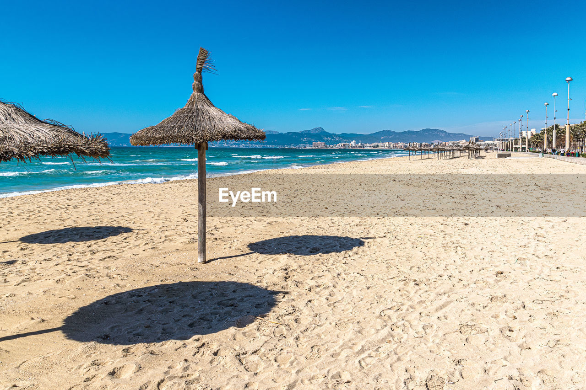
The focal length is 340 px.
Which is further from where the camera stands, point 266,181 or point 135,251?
point 266,181

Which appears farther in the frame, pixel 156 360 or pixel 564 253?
pixel 564 253

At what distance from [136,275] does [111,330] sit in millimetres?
1470

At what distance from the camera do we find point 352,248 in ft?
19.1

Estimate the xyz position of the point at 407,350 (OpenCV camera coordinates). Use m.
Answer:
(1.01, 1.37, 2.97)

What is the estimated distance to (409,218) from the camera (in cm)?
805

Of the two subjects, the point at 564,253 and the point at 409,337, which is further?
the point at 564,253

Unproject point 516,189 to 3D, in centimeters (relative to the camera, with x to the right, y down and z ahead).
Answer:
(808, -18, 1225)

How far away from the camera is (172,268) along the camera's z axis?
5.00m

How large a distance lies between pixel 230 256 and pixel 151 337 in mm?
2359

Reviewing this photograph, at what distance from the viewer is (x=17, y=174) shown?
22281 millimetres

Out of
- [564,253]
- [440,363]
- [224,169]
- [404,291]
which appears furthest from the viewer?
[224,169]

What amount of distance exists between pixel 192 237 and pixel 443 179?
13.5m

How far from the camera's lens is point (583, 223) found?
7012 millimetres

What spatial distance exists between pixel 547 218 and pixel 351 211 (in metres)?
4.43

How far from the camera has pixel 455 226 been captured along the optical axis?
23.6 feet

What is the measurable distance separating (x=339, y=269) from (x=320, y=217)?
3561mm

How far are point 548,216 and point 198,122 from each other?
8.00 metres

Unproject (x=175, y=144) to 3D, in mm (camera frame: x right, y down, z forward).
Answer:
(-1640, -707, 4711)

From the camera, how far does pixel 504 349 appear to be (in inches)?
115

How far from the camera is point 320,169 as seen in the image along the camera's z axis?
27.0 metres

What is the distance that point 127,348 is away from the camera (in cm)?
302

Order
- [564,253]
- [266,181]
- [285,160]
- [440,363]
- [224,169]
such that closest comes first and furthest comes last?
[440,363] → [564,253] → [266,181] → [224,169] → [285,160]
